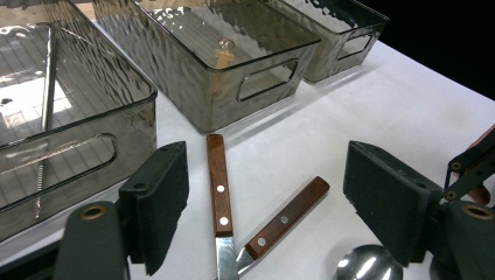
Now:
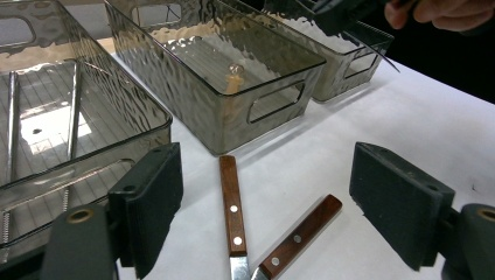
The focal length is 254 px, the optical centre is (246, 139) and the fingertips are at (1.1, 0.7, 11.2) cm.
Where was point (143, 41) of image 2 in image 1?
[125, 7]
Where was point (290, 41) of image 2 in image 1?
[284, 16]
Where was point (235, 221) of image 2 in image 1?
[221, 201]
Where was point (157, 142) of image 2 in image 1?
[140, 117]
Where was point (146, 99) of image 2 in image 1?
[129, 70]
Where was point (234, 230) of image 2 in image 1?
[220, 210]
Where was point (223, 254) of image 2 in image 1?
[208, 234]
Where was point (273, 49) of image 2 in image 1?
[266, 25]
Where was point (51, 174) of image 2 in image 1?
[22, 147]
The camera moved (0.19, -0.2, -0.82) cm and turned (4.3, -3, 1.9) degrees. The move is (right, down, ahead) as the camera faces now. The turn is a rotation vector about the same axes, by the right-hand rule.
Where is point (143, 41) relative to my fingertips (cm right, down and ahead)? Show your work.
Match in image 1: (125, 7)
Lens distortion: small
Without the rotation = (125, 7) rotated by (-4.3, 3, -1.9) degrees = (141, 37)
Shift in y = 37 − 41 = -4 px, too small to triangulate
Estimated depth ≈ 28.1 cm
Right of the camera ≈ -11.5 cm
Down from the camera ≈ -11.0 cm
From the fingertips = (right, down, depth) − fingertips = (-11.5, -11.0, 28.1) − (1.1, 0.7, 11.2) = (-12.6, -11.7, 16.9) cm
Is that point where the fingertips would close? no
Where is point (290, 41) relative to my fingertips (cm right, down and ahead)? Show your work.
Match in image 1: (284, 16)
Lens distortion: small
Without the rotation = (284, 16) rotated by (-4.3, 3, -1.9) degrees = (293, 36)
Shift in y = 36 − 41 = -5 px, too small to triangulate
Estimated depth ≈ 31.4 cm
Right of the camera ≈ 5.5 cm
Down from the camera ≈ -12.3 cm
From the fingertips = (right, down, depth) − fingertips = (5.5, -12.3, 31.4) − (1.1, 0.7, 11.2) = (4.4, -13.0, 20.2) cm
Is that point where the fingertips would close? no
